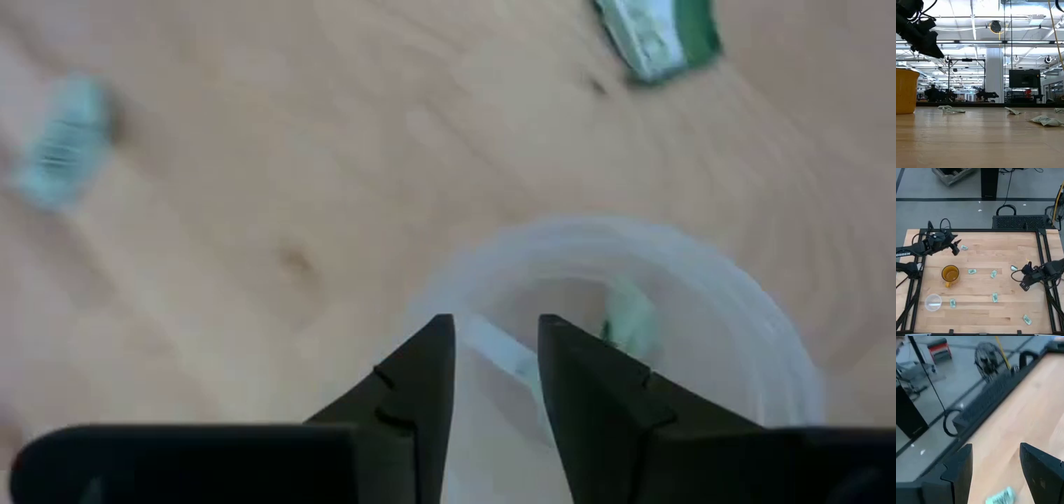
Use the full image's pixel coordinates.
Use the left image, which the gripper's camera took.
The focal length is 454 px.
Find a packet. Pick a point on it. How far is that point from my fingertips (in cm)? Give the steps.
Where the fingertips would meet: at (494, 331), depth ≈ 10.9 cm
Packet: at (628, 318), depth ≈ 16.0 cm
Forward = object depth - fingertip depth = 16.0 - 10.9 = 5.1 cm
Right of the fingertips ≈ 5.3 cm
Down from the fingertips ≈ 0.4 cm
Distance = sqrt(forward^2 + right^2 + down^2) = sqrt(5.1^2 + 5.3^2 + 0.4^2) = 7.4 cm
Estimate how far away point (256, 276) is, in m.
0.19
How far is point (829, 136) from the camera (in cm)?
14.3
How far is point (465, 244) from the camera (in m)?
0.17
